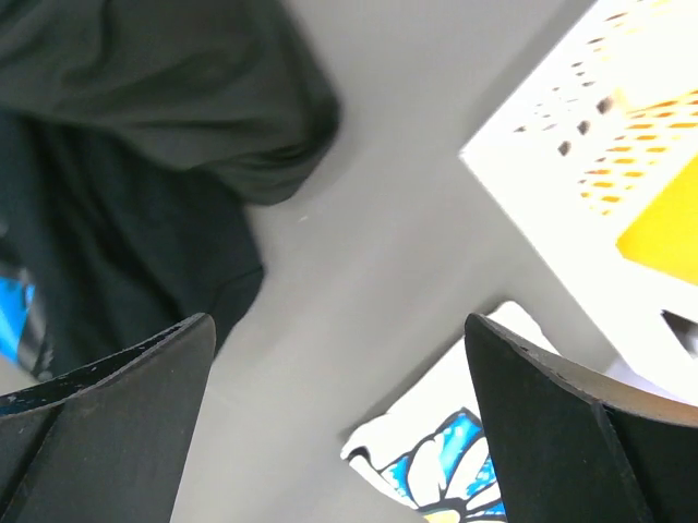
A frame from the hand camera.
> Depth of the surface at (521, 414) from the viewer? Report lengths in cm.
10.3 cm
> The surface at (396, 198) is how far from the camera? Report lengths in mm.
325 mm
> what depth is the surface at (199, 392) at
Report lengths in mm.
134 mm
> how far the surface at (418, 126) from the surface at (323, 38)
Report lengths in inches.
3.5 in
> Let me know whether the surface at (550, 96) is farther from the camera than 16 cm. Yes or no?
Yes
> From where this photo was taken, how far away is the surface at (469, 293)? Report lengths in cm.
36.7 cm
